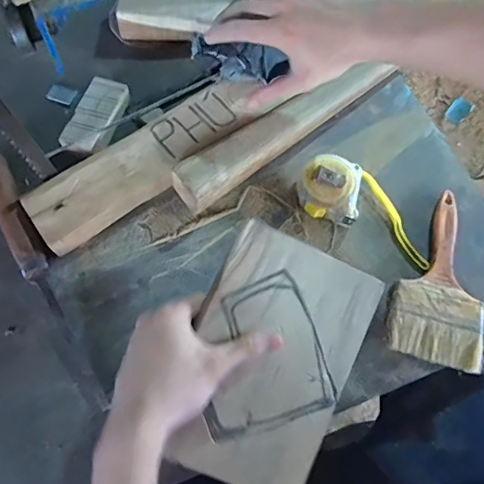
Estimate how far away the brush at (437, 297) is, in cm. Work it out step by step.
Opposite edges: (447, 190), (447, 368)
Actual span across the line of sight: about 18.4 cm
Span in pixels = 368 - 190 = 178 px
Focal length: about 450 px
Depth = focal length * actual span / span in pixels = 450 * 18.4 / 178 = 46.5 cm
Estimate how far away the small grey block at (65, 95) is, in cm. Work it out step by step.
Opposite edges: (49, 89), (78, 101)
Actual span across the line of sight: about 3.9 cm
Span in pixels = sqrt((78 - 49)^2 + (101 - 89)^2) = 31 px
Depth = focal length * actual span / span in pixels = 450 * 3.9 / 31 = 56.6 cm
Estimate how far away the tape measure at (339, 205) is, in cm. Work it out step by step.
Opposite edges: (297, 195), (429, 263)
Actual span across the line of sight: about 16.0 cm
Span in pixels = sqrt((429 - 297)^2 + (263 - 195)^2) = 148 px
Depth = focal length * actual span / span in pixels = 450 * 16.0 / 148 = 48.6 cm
